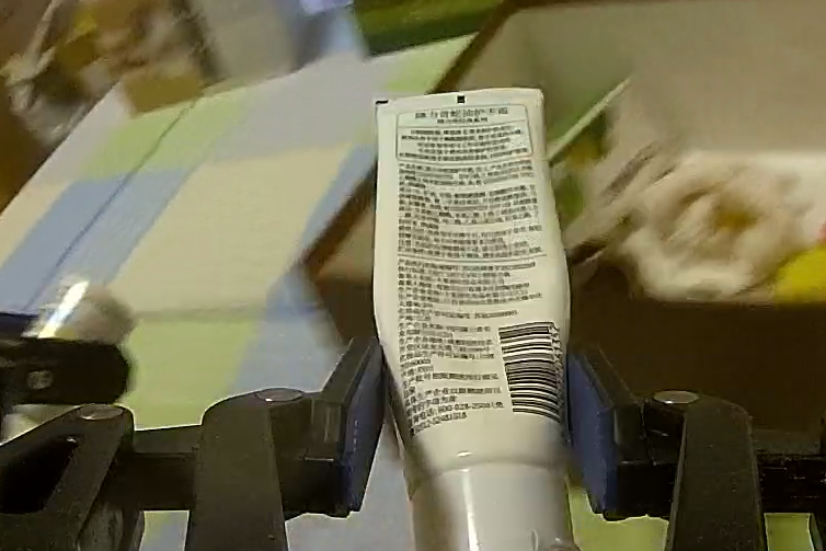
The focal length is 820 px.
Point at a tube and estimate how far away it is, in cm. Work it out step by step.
Position in the image: (467, 236)
Endpoints: (381, 342), (565, 335)
Size in the image = sqrt((565 - 381)^2 + (342 - 335)^2) = 184 px
Actual size: about 3.4 cm
Distance from the camera = focal length * actual size / size in the image = 820 * 3.4 / 184 = 15.2 cm
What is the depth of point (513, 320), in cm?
14.9
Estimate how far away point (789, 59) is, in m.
0.434
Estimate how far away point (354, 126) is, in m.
0.646
